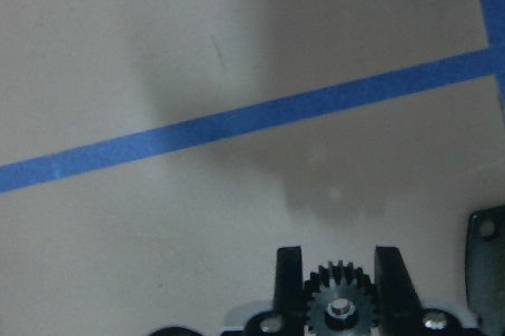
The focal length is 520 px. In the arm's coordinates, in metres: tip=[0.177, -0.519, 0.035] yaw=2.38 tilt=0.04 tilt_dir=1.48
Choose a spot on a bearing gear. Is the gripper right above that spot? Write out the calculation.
Bearing gear: at (340, 293)
Spot straight below the gripper: (337, 279)
Gap right in the picture ≈ -0.001 m
Gap up in the picture ≈ 0.002 m
Picture right, in the arm's axes = (cos(yaw), sin(yaw)) = (cos(2.38), sin(2.38)) = (-0.724, 0.690)
Picture up, in the arm's axes = (-sin(yaw), cos(yaw)) = (-0.690, -0.724)
Move = gap right × picture right + gap up × picture up = -0.001 × (-0.724, 0.690) + 0.002 × (-0.690, -0.724) = (-0.001, -0.002) m
New position = tip + move = (0.177, -0.519) + (-0.001, -0.002) = (0.176, -0.521) m
Distance to move = √((-0.001)² + (-0.002)²) = 0.002 m
Lined up (within 0.02 m)? 0.002 < 0.02, so yes
